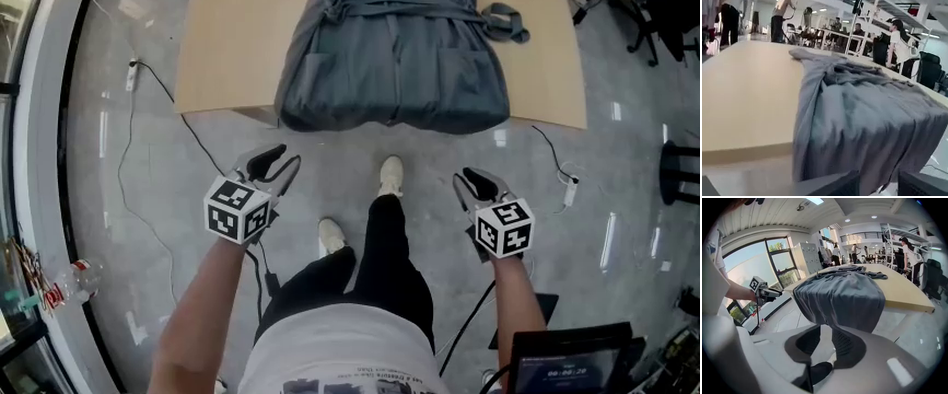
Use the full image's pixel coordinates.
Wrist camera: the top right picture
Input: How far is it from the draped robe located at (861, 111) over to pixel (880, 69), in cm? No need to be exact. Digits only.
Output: 45
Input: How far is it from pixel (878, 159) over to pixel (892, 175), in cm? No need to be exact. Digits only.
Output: 15
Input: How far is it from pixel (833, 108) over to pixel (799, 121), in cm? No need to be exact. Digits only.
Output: 6
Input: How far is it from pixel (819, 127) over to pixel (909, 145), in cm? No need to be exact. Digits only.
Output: 24
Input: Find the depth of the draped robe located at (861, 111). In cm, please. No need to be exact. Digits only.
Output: 24
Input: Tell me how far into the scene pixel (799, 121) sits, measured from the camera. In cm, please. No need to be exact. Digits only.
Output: 20
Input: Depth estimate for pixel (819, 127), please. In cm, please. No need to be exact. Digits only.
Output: 19
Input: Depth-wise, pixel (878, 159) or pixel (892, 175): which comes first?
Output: pixel (878, 159)
